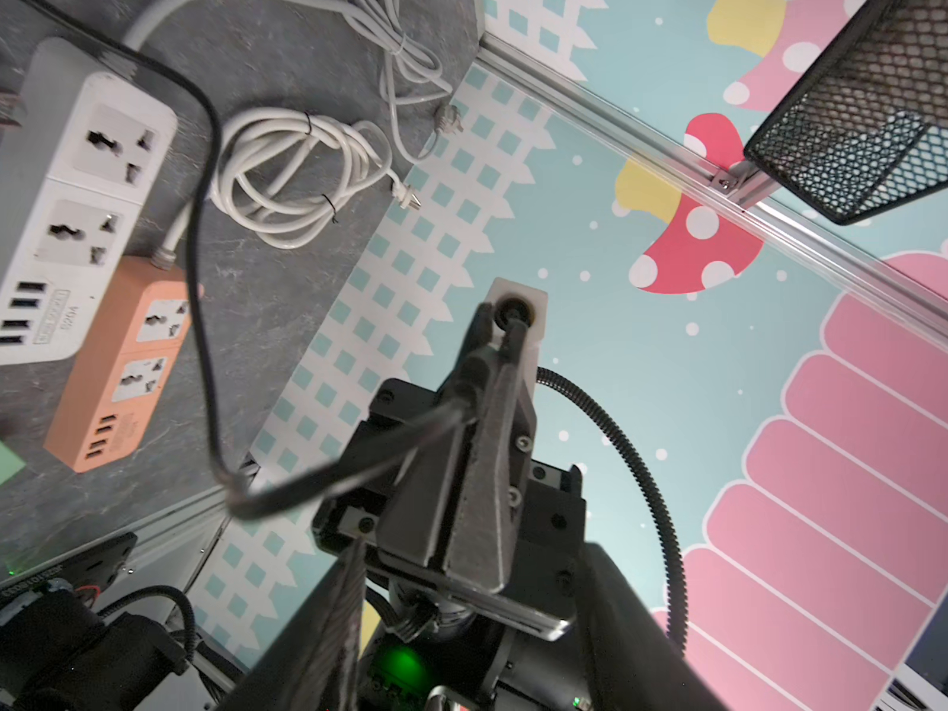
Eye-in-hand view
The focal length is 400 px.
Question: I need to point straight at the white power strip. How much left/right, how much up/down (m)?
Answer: left by 0.195, up by 0.073

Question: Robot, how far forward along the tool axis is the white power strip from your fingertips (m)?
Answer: 0.152

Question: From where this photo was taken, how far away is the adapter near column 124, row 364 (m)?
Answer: 0.284

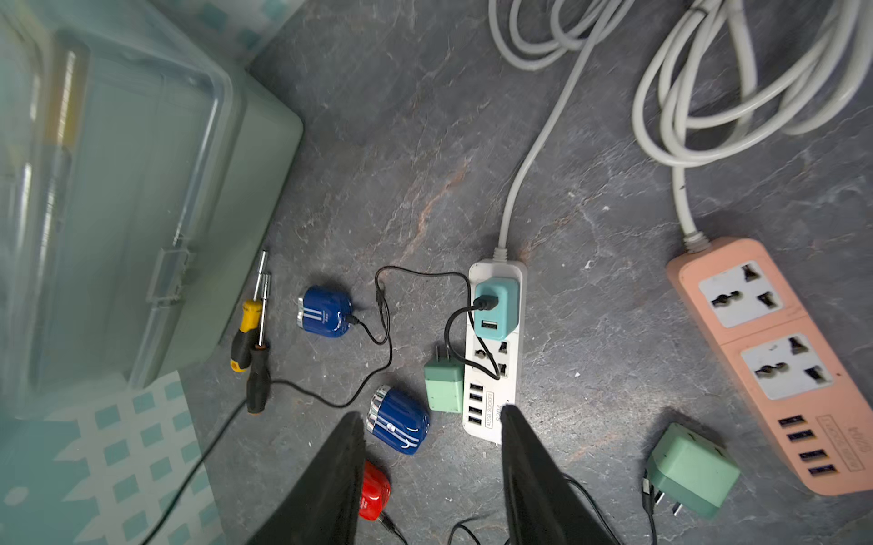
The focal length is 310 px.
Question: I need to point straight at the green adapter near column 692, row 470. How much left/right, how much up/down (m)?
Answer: right by 0.196, down by 0.143

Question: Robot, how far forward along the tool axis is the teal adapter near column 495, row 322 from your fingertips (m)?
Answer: 0.127

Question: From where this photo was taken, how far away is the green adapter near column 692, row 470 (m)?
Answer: 0.228

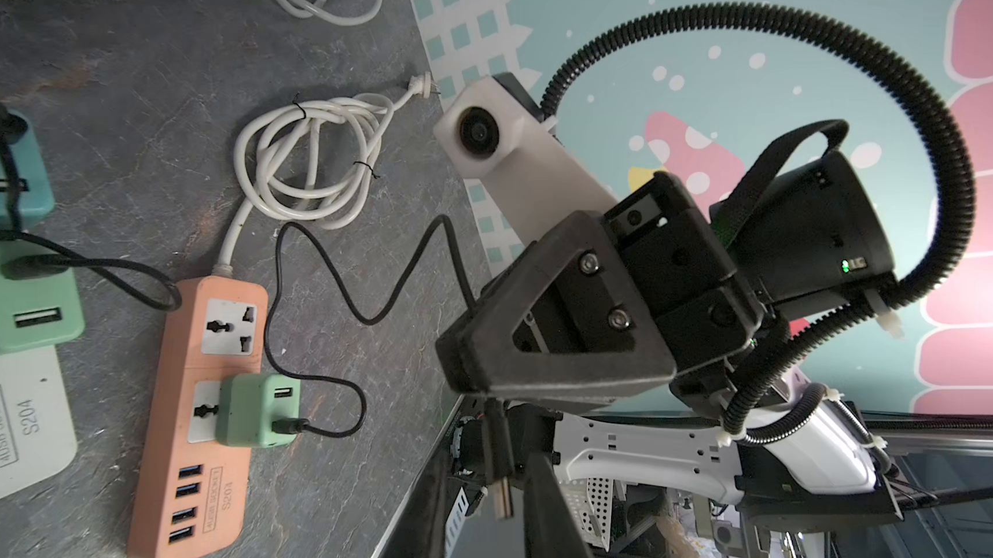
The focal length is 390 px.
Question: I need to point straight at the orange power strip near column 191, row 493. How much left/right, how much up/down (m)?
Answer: left by 0.174, down by 0.128

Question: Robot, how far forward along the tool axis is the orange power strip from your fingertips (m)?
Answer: 0.087

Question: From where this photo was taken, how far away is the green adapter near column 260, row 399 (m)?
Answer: 0.233

